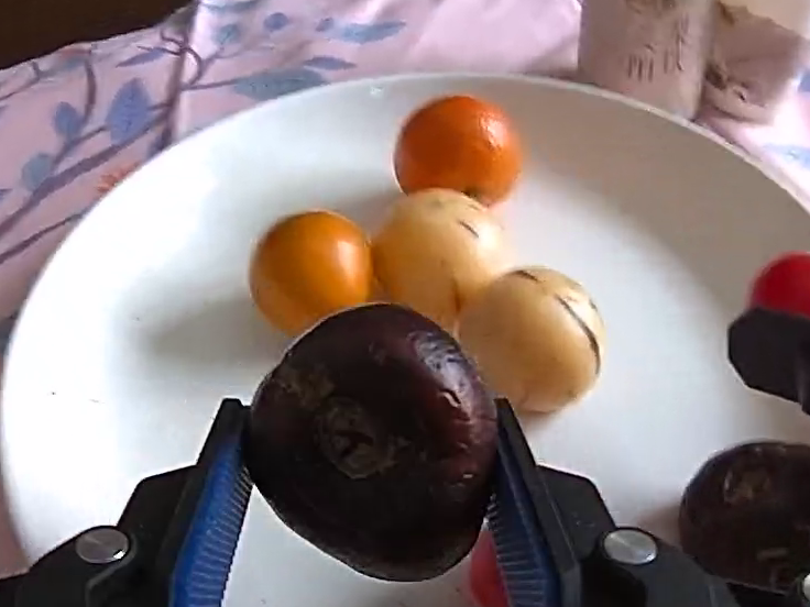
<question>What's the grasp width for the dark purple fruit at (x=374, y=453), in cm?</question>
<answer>4.1 cm.</answer>
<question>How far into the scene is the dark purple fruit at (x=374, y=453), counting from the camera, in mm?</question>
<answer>101 mm.</answer>
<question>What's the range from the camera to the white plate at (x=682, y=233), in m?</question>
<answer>0.225 m.</answer>
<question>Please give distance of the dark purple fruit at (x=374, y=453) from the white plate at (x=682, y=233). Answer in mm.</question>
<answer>173 mm.</answer>
